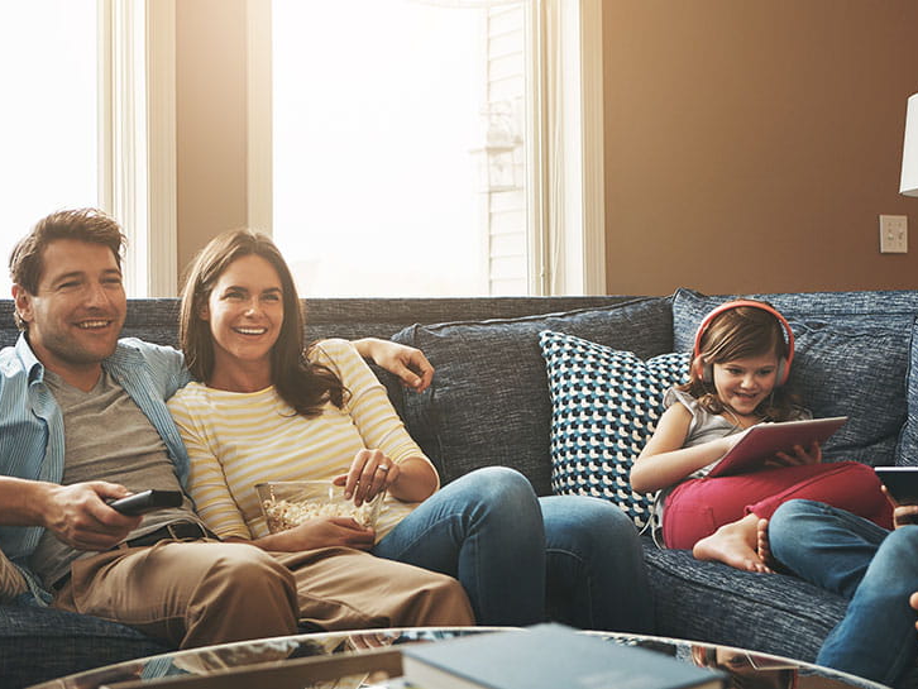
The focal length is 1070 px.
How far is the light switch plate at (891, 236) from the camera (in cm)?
384.4
